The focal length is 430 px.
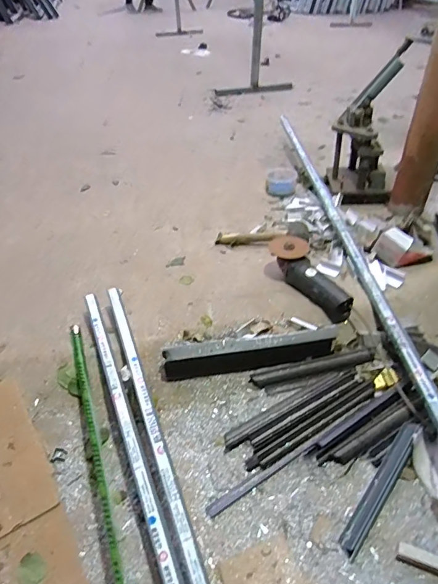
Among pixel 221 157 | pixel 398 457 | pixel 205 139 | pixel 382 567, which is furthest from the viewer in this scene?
pixel 205 139

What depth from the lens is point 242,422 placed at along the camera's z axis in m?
0.87

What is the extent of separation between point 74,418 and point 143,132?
1.77m

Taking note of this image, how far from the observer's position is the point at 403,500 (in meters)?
0.76

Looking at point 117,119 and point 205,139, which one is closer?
point 205,139

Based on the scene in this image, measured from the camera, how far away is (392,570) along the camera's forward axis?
67.9cm

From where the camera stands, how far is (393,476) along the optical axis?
779 mm

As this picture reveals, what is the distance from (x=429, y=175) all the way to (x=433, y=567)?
1.04 metres

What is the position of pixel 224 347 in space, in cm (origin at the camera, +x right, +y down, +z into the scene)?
(1.1, 11.7, 90.5)

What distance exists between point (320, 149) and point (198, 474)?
5.216 ft

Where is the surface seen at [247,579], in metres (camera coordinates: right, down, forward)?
(0.044, 0.447, 0.665)

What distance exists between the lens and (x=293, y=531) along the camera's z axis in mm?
722

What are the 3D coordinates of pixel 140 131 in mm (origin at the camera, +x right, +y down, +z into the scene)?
(-413, -848, 2261)

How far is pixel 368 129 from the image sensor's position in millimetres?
1353

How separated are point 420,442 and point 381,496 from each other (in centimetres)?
15.1

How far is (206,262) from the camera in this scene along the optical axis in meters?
1.23

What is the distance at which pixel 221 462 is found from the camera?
811mm

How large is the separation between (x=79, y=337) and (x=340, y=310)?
23.82 inches

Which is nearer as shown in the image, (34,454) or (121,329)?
(34,454)

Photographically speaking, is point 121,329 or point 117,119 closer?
point 121,329

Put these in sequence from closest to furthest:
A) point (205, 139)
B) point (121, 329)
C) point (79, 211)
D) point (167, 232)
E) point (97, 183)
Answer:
point (121, 329)
point (167, 232)
point (79, 211)
point (97, 183)
point (205, 139)

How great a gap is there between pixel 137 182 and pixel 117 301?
867 millimetres

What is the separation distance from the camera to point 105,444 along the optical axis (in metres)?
0.84
